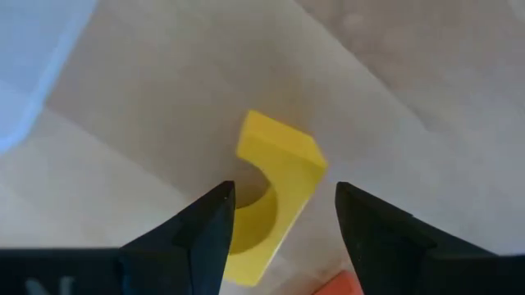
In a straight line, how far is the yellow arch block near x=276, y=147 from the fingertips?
3 centimeters
